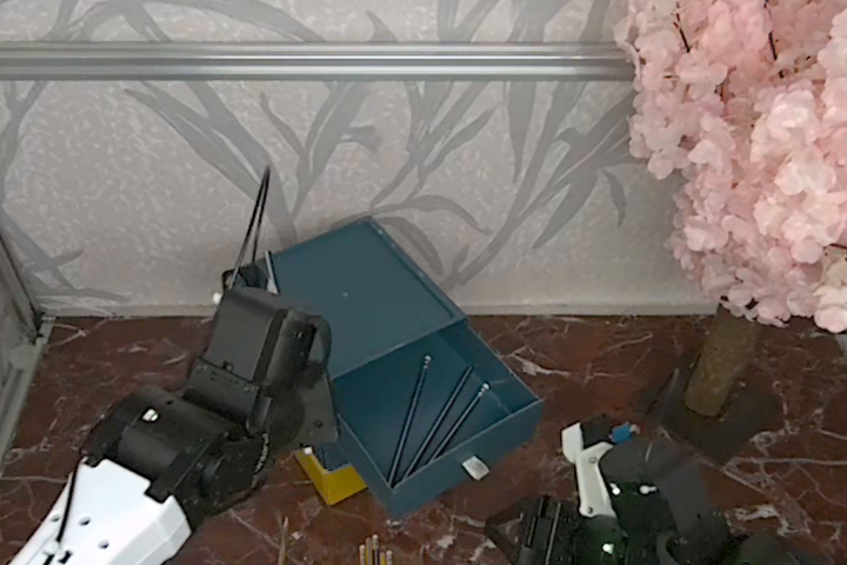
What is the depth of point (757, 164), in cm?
69.4
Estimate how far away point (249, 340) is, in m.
0.546
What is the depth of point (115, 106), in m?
1.028
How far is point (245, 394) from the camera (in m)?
0.548
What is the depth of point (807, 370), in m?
1.173
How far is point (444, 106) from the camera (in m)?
1.029
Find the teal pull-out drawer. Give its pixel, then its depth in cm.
(424, 414), 92.5 cm
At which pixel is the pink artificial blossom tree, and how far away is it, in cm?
(832, 97), 62.2 cm
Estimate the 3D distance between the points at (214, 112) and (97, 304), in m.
0.381
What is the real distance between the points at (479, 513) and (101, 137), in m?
0.645
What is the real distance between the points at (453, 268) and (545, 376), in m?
0.201
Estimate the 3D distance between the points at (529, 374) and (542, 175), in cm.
26.0
